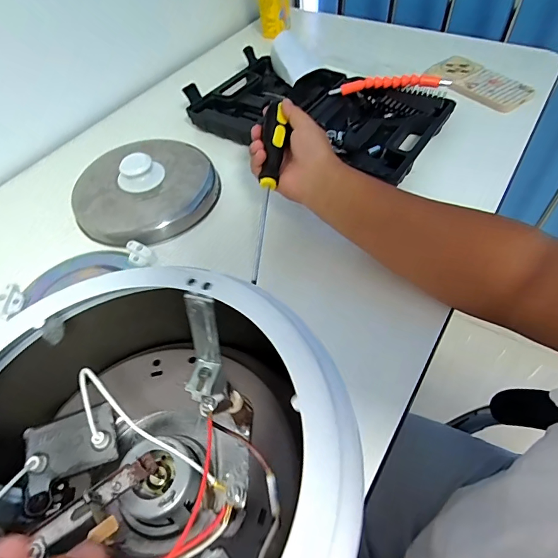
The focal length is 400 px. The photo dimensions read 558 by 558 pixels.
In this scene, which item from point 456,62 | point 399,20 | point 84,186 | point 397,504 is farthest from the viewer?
point 399,20

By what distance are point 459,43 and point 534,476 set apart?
875 mm

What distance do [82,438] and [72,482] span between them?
0.072 feet

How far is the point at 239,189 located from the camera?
528 millimetres

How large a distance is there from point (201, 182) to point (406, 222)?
0.872 ft

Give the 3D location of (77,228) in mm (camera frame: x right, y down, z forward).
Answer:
(-254, -63, 499)

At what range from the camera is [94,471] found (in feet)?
0.70

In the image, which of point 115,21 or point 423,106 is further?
point 115,21

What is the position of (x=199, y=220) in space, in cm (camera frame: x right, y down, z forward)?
(-10.0, -7.3, 49.6)

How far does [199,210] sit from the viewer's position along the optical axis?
494 millimetres

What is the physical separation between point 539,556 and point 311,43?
32.71 inches

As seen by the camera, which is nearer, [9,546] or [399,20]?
[9,546]

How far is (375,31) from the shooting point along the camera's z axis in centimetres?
86.7

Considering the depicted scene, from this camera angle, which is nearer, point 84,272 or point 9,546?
point 9,546

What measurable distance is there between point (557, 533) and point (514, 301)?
0.18 meters

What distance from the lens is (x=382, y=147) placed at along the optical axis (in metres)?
0.54

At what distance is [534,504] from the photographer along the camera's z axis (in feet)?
0.76

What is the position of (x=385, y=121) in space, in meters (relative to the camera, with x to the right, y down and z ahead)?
(0.155, -0.230, 0.579)

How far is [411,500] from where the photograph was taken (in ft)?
1.43

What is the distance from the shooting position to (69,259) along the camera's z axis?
1.514ft

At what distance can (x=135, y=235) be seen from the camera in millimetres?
464

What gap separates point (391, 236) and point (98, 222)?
1.087 feet

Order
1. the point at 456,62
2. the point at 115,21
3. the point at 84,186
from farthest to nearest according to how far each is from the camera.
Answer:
1. the point at 115,21
2. the point at 456,62
3. the point at 84,186
